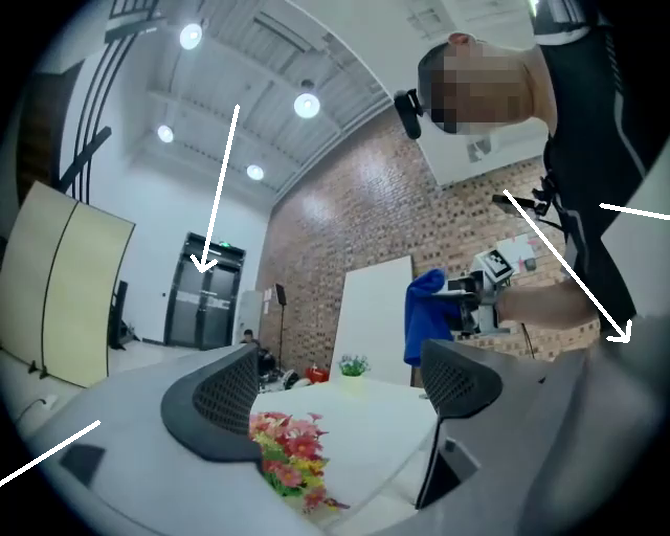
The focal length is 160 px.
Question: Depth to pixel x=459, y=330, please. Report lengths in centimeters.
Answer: around 23.3 centimeters

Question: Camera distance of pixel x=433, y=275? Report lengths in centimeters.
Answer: around 24.0 centimeters

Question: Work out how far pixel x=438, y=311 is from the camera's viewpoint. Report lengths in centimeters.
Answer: around 23.7 centimeters

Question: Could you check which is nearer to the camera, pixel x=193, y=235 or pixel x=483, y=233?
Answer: pixel x=483, y=233

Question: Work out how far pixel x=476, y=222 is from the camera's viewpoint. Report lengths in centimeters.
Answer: around 121.4 centimeters

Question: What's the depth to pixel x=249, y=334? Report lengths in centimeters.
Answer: around 258.4 centimeters

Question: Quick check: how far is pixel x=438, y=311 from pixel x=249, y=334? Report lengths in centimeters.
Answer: around 319.7 centimeters

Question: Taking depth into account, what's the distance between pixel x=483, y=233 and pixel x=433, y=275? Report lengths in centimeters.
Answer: around 152.0 centimeters

